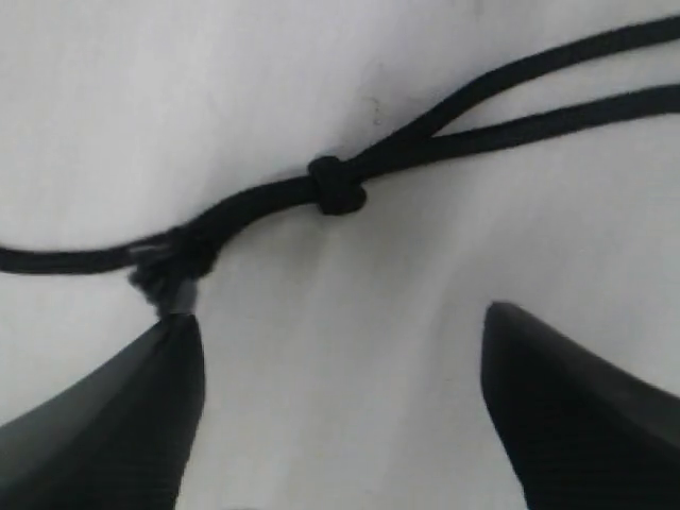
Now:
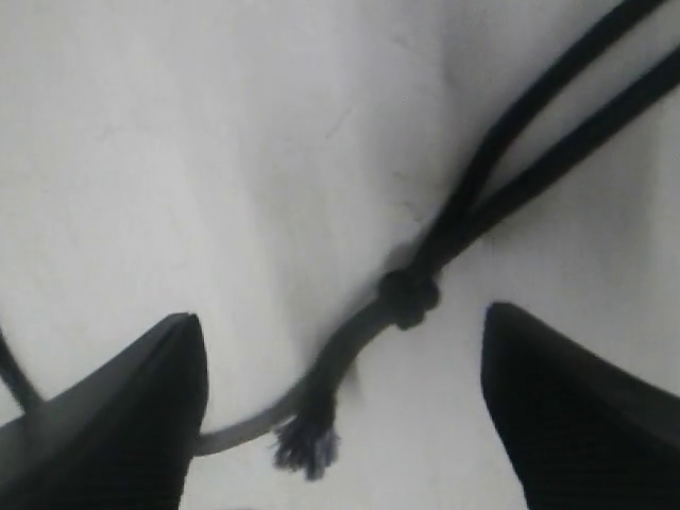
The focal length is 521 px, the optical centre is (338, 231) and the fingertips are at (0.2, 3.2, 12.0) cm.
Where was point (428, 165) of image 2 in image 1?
[417, 79]
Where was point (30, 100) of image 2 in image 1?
out of view
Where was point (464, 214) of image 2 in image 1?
[424, 137]
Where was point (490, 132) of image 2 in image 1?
[485, 75]
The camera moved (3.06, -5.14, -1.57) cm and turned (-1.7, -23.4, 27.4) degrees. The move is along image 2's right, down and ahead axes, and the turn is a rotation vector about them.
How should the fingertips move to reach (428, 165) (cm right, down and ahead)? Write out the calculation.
Match in image 1: (417, 79)
Lens distortion: small
Without the rotation = (417, 79) rotated by (1.7, 23.4, -27.4) degrees = (555, -35)
Parallax in y = -35 − 165 = -200 px
Pixels from centre = -35 − 231 = -266 px
Depth = (focal length × move down − pixels from centre × move ahead) / parallax = (521 × (-5.14) − (-266) × (-1.57)) / (-200) = (-2677.94 − 417.62) / (-200) = -3095.56 / (-200) = 15.5 cm
Right of the camera = (x − centre x) × depth / focal length = (428 − 338) × 15.5 / 521 = 2.7 cm
Down from the camera = (y − centre y) × depth / focal length = (165 − 231) × 15.5 / 521 = -2.0 cm
From the fingertips = (right, down, depth) − fingertips = (2.7, -2.0, 15.5) − (0.2, 3.2, 12.0) = (2.5, -5.2, 3.5) cm
Would the fingertips close on that exact spot? no
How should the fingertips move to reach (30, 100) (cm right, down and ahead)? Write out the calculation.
Match in image 1: out of view, so can't triangulate
Estimated depth ≈ 17.8 cm
Right of the camera = (x − centre x) × depth / focal length = (30 − 338) × 17.8 / 521 = -10.5 cm
Down from the camera = (y − centre y) × depth / focal length = (100 − 231) × 17.8 / 521 = -4.5 cm
From the fingertips = (right, down, depth) − fingertips = (-10.5, -4.5, 17.8) − (0.2, 3.2, 12.0) = (-10.7, -7.7, 5.8) cm
Would the fingertips close on that exact spot? no
